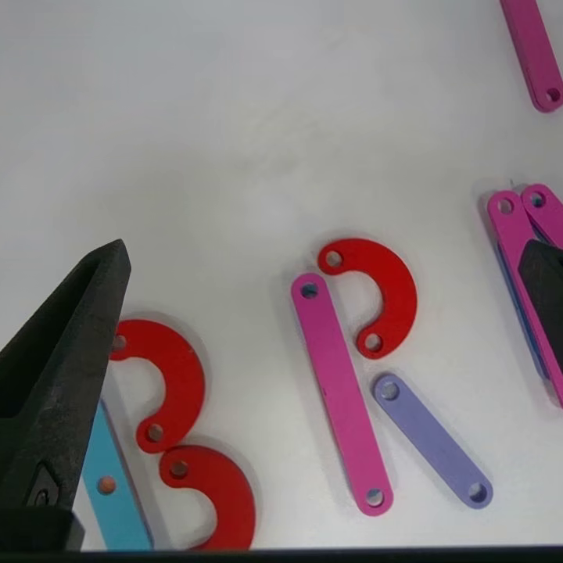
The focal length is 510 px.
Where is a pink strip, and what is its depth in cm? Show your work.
Position in the image: (310, 290)
Opposite edges: (303, 274), (379, 514)
Span in pixels = sqrt((379 - 303)**2 + (514 - 274)**2) = 252 px
True span ~ 13.1 cm
Depth = focal length * true span / span in pixels = 510 * 13.1 / 252 = 26.5 cm
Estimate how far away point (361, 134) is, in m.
0.297
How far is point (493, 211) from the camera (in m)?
0.283
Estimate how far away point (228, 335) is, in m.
0.276
